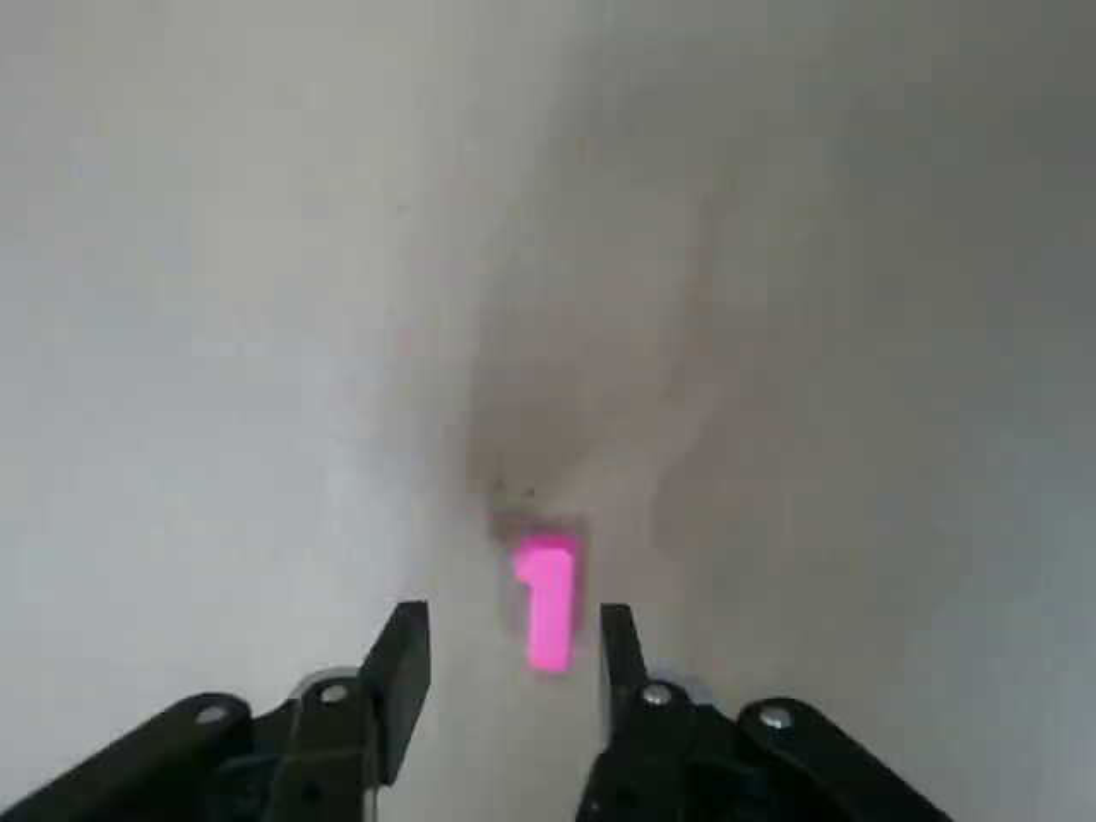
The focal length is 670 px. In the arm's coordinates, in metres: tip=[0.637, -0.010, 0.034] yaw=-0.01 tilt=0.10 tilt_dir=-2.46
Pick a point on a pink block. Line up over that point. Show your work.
Pink block: at (545, 560)
Going straight down, the gripper lands at: (527, 595)
Error right in the picture ~ 0.005 m
Error up in the picture ~ 0.010 m
Picture right, in the arm's axes = (cos(yaw), sin(yaw)) = (cos(-0.01), sin(-0.01)) = (1.000, -0.010)
Picture up, in the arm's axes = (-sin(yaw), cos(yaw)) = (0.010, 1.000)
Move = error right * picture right + error up * picture up = 0.005 * (1.000, -0.010) + 0.010 * (0.010, 1.000) = (0.005, 0.010) m
New position = tip + move = (0.637, -0.010) + (0.005, 0.010) = (0.642, 0.000) m
Length of the move = sqrt(0.005**2 + 0.010**2) = 0.011 m
Already lined up (within 0.02 m)? 0.011 < 0.02, so yes
